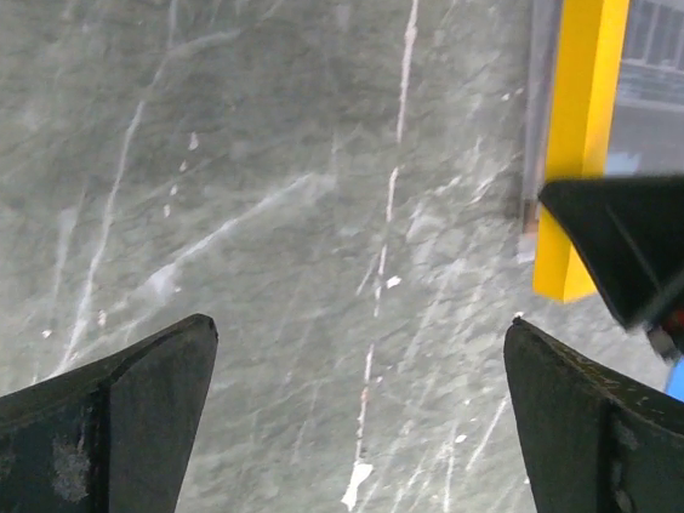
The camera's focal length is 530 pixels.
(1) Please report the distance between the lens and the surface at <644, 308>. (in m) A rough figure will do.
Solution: 0.20 m
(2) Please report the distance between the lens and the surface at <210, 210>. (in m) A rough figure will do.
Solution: 0.23 m
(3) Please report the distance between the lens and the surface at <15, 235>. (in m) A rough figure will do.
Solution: 0.20 m
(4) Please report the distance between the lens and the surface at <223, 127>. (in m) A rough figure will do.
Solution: 0.22 m
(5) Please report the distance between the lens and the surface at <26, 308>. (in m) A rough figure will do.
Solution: 0.21 m
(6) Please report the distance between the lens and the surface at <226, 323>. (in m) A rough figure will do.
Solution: 0.25 m
